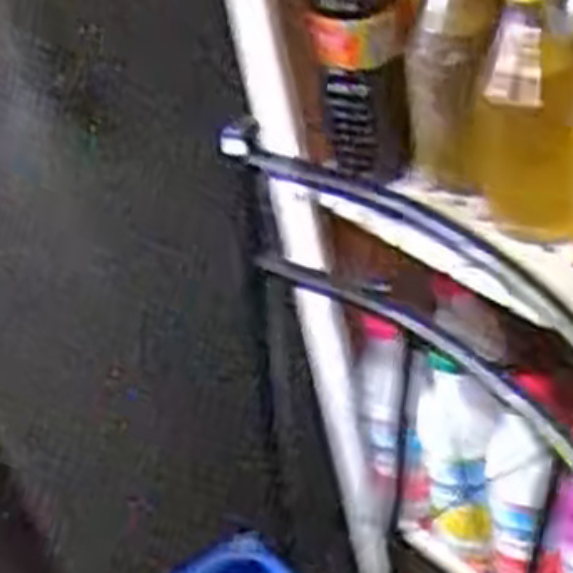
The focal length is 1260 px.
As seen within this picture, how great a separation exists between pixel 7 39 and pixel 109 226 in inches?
6.22

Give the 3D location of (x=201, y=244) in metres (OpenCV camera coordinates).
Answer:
(-0.063, -0.031, 0.942)

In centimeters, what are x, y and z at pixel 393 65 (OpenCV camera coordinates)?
(6.5, -13.5, 76.5)

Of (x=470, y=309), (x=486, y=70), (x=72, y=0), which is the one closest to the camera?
(x=486, y=70)

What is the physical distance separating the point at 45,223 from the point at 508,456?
40.2 centimetres

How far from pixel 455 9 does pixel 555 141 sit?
99mm

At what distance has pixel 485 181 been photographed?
757mm

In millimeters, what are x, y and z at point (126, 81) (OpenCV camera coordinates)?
(-110, -142, 876)

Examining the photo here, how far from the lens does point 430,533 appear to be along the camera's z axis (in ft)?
3.34

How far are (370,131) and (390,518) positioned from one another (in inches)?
15.26

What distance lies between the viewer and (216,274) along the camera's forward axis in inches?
37.66

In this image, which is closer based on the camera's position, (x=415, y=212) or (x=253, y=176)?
(x=415, y=212)

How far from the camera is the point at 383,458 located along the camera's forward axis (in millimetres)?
1009

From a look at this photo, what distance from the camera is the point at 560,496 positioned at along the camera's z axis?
2.825 feet

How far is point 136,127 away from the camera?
893 millimetres

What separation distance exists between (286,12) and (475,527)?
420 millimetres

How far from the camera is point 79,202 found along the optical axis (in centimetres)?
97.4

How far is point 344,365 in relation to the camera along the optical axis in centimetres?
96.3

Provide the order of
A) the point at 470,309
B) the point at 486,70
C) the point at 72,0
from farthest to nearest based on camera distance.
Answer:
the point at 72,0 → the point at 470,309 → the point at 486,70

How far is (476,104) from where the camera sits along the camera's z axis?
73.4 centimetres

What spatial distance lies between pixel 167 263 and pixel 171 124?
0.476 ft

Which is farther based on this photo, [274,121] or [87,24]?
[87,24]

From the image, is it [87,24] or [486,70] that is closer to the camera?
[486,70]
